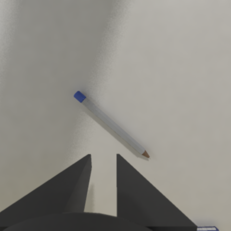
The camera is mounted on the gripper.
the pencil at (110, 123) z-depth: 18.5 centimetres
depth of the spot at (199, 209): 22.0 centimetres
the spot at (229, 167) depth from viewpoint: 20.2 centimetres
